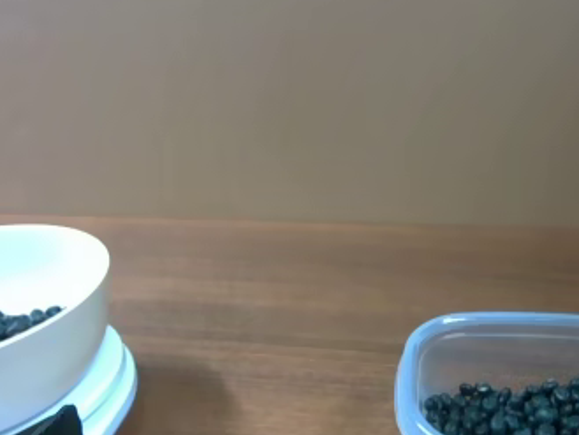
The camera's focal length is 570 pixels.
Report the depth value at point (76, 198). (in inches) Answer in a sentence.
Point (76, 198) sits 27.6 inches from the camera.
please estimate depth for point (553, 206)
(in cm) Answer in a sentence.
From where the picture was taken, point (553, 206) is about 57.5 centimetres away.
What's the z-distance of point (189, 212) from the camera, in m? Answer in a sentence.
Along the camera's viewing axis, point (189, 212) is 0.676 metres out.
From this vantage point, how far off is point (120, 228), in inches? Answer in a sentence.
Relative to the camera, point (120, 228) sits at a depth of 26.1 inches.
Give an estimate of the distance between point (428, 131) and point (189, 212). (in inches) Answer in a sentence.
The distance from point (428, 131) to point (189, 212) is 11.3 inches.
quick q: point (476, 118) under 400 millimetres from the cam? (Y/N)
N.
